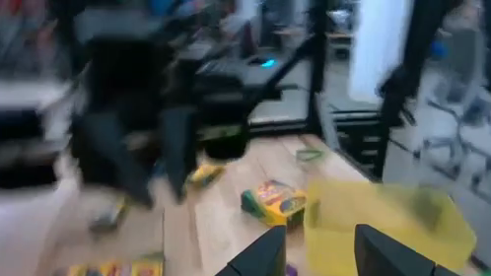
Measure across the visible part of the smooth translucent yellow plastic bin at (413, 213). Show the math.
Physical size ≈ 18.7 cm
Edges: (305, 229), (470, 229)
Size in the image = 470 - 305 = 165 px
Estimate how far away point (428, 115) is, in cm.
331.5
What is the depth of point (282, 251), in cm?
9.0
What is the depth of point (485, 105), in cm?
262.9
